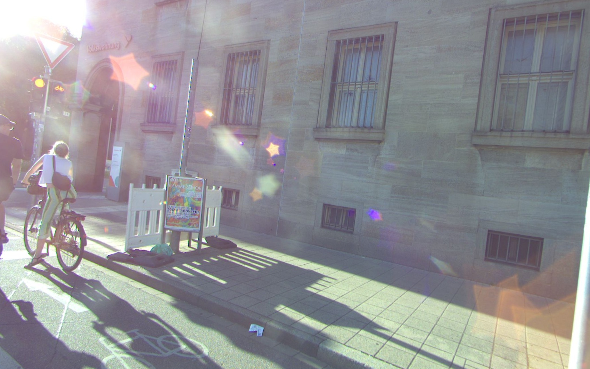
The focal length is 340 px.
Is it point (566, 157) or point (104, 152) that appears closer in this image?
point (566, 157)

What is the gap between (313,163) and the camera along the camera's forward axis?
7964 mm

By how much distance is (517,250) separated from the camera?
578 centimetres

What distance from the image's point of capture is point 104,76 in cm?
1389

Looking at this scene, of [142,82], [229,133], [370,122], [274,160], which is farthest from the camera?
[142,82]

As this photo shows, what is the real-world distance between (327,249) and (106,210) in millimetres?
6596

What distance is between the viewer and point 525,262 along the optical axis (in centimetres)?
570

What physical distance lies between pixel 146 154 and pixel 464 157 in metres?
9.55

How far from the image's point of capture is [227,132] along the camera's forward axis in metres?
9.39

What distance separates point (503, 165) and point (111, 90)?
15.0 m

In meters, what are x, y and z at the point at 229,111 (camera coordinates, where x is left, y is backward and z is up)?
(1.79, -9.54, 1.92)

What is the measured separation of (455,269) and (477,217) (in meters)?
0.99

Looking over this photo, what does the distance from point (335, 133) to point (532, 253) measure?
4285 millimetres

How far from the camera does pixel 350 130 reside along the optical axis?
7.40 meters

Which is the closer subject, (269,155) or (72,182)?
(72,182)

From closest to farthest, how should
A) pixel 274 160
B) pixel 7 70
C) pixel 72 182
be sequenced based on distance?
pixel 72 182, pixel 274 160, pixel 7 70

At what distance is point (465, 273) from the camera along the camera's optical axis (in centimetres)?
603

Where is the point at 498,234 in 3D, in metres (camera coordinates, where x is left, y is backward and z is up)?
(-3.57, -5.87, -0.85)

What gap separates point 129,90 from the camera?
40.4 feet

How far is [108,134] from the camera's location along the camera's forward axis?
49.4 feet

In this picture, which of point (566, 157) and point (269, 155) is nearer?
point (566, 157)

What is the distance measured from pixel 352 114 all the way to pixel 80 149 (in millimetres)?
11715

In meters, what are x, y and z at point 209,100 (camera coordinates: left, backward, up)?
(2.45, -10.00, 2.32)
